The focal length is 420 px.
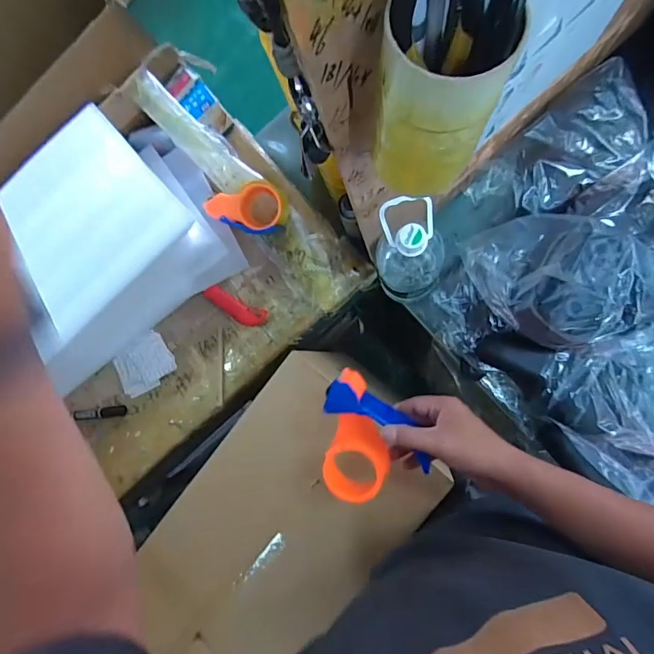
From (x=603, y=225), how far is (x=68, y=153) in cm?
86.7

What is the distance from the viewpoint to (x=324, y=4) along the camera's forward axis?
224 millimetres

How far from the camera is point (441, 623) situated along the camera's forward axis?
0.299 m

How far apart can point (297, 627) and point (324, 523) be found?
156 millimetres

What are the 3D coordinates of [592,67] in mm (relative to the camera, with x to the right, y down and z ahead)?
(452, -442, 712)

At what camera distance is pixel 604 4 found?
51.0 centimetres

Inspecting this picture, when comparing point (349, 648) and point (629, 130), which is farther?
point (629, 130)

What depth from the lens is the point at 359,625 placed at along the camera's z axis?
0.344 metres

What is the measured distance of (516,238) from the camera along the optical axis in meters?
0.679

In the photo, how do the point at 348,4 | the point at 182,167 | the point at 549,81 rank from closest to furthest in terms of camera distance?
1. the point at 348,4
2. the point at 549,81
3. the point at 182,167

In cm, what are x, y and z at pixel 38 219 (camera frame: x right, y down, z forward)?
(-44.3, -16.4, 64.2)

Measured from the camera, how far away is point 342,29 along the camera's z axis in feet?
0.812

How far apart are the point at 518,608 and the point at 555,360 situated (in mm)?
489

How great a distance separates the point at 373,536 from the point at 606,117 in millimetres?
762

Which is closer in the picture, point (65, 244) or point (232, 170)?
point (65, 244)

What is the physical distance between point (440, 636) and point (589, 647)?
0.098 m

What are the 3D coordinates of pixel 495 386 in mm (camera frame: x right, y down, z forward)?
(326, 114, 808)

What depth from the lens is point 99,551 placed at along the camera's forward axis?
30.9 cm

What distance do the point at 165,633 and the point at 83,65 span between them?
0.928 meters

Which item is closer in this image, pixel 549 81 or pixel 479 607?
pixel 479 607

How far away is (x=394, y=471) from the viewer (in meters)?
0.594

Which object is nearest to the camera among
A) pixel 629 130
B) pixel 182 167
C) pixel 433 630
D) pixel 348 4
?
pixel 348 4

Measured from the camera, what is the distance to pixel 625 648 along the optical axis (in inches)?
8.55
